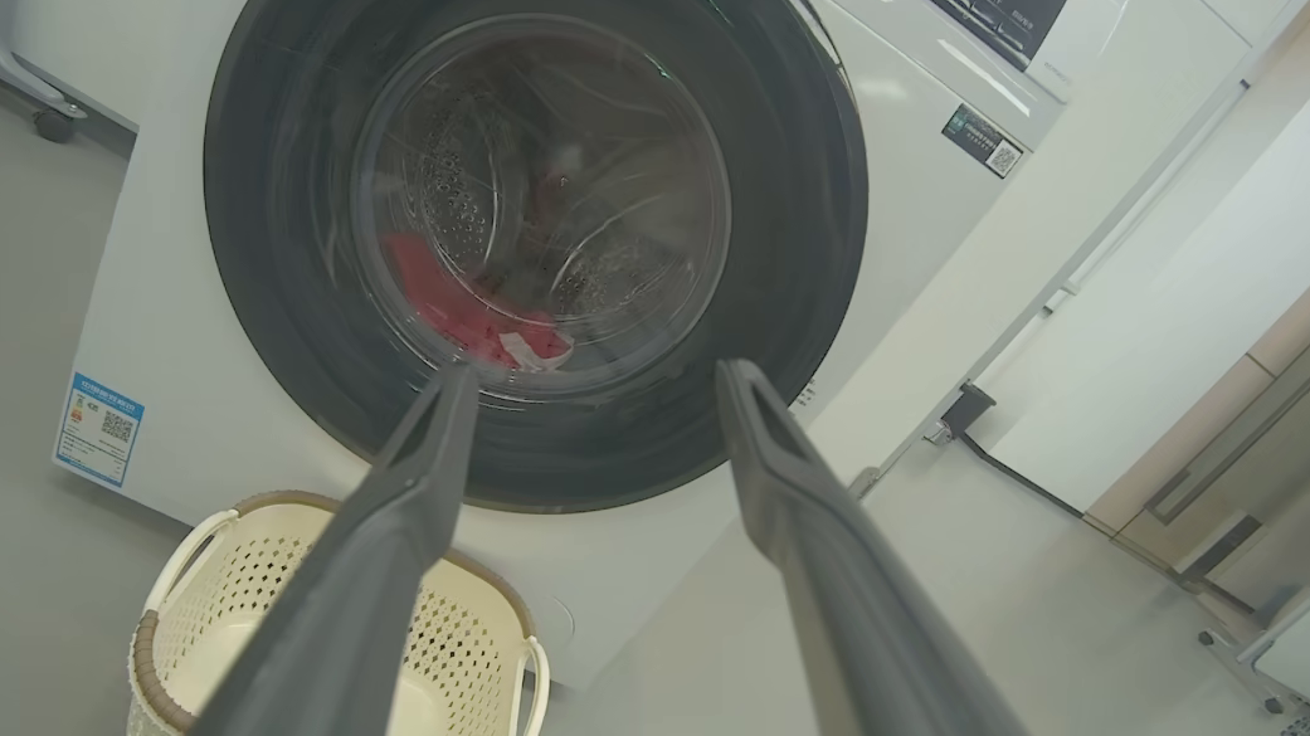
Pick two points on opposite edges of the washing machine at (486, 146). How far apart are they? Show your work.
Real size ≈ 57.0 cm
Edges: (180, 17), (895, 320)
Size in the image = √((895 − 180)² + (320 − 17)²) = 777 px
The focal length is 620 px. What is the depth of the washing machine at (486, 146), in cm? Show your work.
Distance = focal length × real size ÷ size in the image = 620 × 57.0 ÷ 777 = 45.5 cm
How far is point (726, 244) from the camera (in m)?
0.458
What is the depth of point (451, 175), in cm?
50.2
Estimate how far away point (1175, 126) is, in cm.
96.8
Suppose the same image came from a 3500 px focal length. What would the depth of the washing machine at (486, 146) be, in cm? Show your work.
Distance = focal length × real size ÷ size in the image = 3500 × 57.0 ÷ 777 = 256.8 cm
